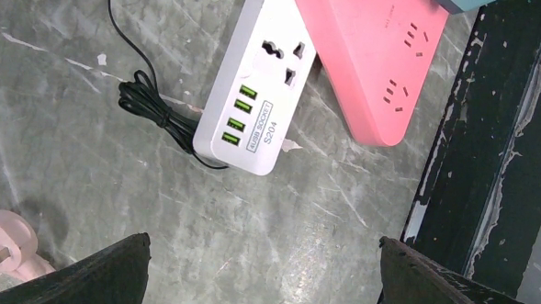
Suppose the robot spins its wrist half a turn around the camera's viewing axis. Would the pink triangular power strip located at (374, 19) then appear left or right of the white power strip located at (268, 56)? left
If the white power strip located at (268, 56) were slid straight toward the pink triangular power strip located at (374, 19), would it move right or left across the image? right
